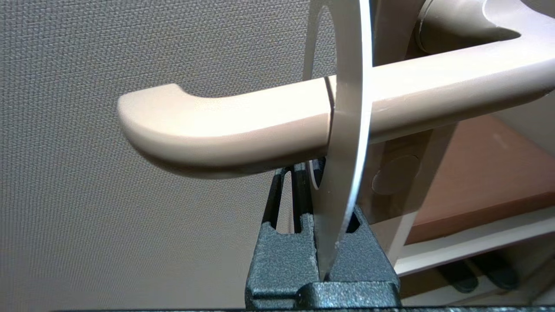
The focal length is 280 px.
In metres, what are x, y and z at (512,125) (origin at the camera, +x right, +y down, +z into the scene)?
(0.683, -0.106, 0.797)

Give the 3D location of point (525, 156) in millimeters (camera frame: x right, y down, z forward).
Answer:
(651, -13, 719)

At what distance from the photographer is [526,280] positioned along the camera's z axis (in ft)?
2.934

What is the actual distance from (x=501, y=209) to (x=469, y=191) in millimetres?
89

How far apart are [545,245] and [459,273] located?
242 mm

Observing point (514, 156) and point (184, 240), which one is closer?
point (184, 240)

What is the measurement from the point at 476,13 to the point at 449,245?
69.0cm

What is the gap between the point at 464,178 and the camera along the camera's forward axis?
2.235 ft

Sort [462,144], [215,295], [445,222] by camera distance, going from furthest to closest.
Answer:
1. [462,144]
2. [445,222]
3. [215,295]

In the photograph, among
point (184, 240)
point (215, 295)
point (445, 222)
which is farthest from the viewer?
point (445, 222)

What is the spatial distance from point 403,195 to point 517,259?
1017 mm

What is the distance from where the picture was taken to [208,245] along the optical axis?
21.2 cm

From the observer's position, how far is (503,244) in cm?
65.0

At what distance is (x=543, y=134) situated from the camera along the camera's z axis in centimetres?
72.4

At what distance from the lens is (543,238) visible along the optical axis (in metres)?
0.796

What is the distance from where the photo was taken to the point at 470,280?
2.957 ft

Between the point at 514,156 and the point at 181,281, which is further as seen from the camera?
the point at 514,156

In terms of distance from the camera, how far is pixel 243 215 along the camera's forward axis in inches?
7.88

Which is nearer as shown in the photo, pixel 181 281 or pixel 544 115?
pixel 181 281

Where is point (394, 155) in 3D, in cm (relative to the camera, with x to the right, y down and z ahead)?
(7.1, -0.3, 16.6)

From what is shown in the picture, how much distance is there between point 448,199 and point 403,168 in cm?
57.0

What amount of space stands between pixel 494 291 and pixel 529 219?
1.262ft

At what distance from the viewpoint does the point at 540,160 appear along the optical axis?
27.71 inches
